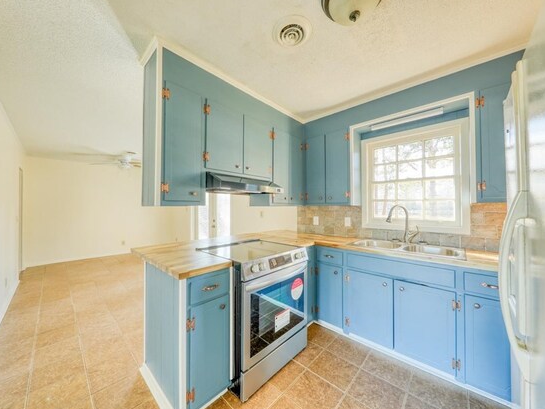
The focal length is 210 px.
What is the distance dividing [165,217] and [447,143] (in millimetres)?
6436

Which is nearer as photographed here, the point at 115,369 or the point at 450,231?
the point at 115,369

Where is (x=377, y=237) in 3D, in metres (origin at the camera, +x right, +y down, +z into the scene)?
(1.20, 0.38, 2.55)

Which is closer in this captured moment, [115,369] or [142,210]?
[115,369]

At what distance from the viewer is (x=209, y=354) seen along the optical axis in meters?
1.35

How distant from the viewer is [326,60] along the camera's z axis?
1809 mm

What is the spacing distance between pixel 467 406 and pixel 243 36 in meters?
2.95

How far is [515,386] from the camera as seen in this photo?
1.12 meters

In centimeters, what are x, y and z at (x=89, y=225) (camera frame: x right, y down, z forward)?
(-452, 52, 502)

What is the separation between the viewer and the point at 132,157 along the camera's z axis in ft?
15.3

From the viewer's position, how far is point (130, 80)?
2.02m

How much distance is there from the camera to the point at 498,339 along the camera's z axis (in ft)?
4.97

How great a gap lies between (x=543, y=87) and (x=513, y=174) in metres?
0.75

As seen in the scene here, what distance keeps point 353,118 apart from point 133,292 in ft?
12.9

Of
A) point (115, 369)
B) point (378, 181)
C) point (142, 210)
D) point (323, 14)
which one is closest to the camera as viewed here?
point (323, 14)

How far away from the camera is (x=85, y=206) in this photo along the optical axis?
4976 mm

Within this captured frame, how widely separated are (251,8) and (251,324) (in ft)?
6.69

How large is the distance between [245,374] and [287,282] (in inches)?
27.6

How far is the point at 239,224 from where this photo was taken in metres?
3.20

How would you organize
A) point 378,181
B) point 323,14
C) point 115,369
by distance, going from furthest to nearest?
1. point 378,181
2. point 115,369
3. point 323,14

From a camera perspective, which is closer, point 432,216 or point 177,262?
point 177,262

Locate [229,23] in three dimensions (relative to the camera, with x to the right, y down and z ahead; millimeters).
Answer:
(-293, -1195, 1409)

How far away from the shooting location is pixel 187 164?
1.69 m
